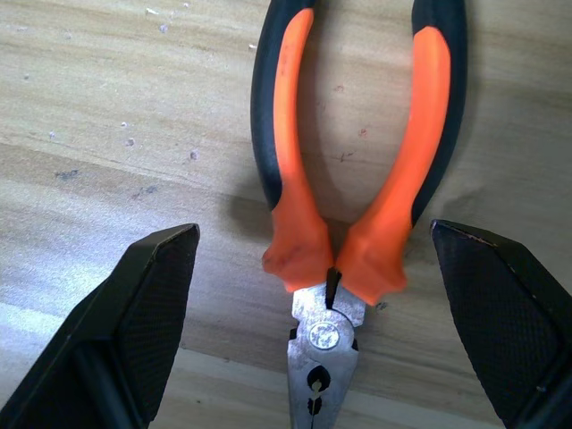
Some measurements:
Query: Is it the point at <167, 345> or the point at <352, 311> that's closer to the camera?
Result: The point at <167, 345>.
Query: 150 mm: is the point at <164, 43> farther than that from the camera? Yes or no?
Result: No.
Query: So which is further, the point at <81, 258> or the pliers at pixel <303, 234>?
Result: The point at <81, 258>.
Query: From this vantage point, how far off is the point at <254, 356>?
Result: 124 mm.
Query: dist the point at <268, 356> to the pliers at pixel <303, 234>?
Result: 54 mm.
